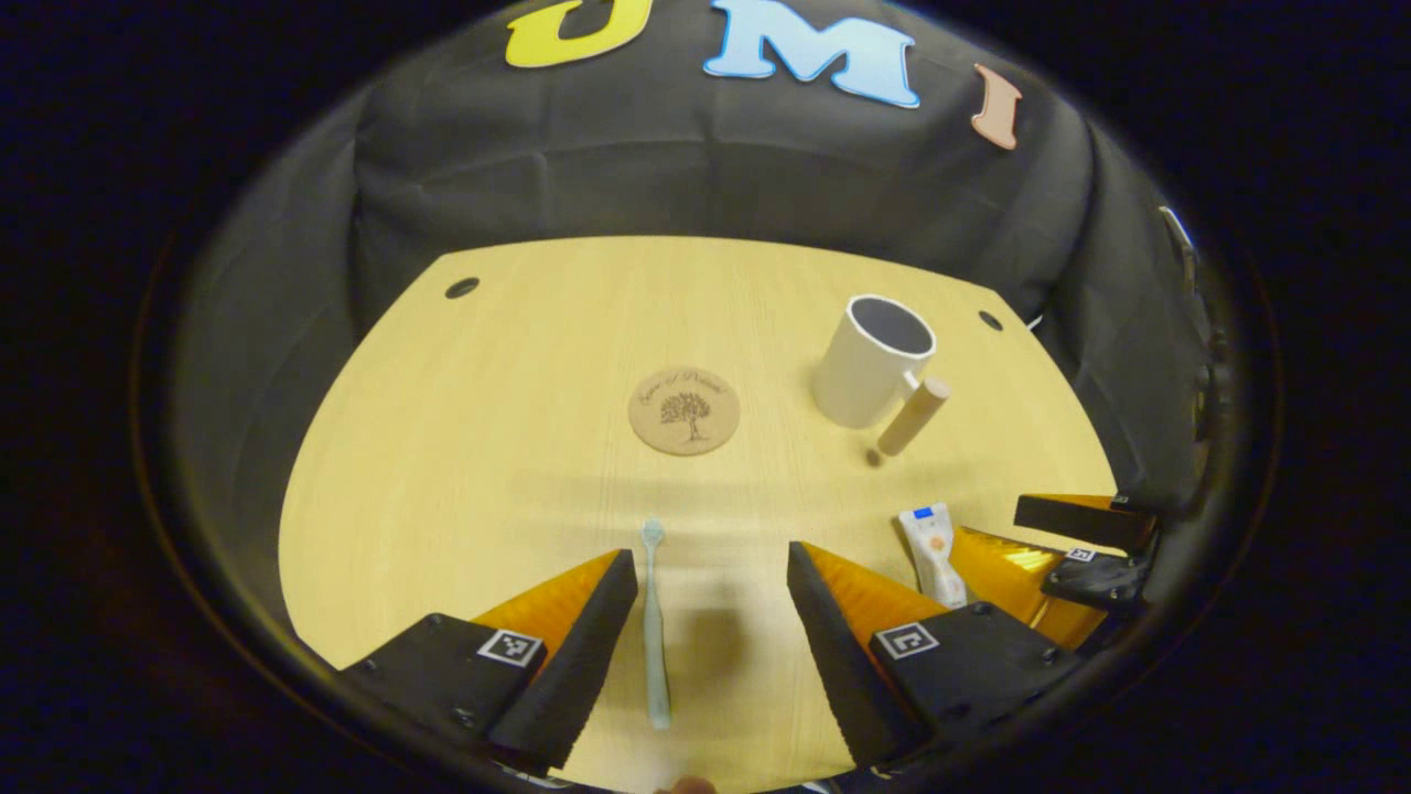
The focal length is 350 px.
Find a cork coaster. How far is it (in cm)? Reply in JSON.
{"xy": [684, 409], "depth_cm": 32.2}
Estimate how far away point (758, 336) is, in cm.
40.6
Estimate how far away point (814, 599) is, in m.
0.103
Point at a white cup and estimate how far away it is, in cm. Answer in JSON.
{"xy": [898, 329], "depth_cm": 29.3}
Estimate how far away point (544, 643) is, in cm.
6.7
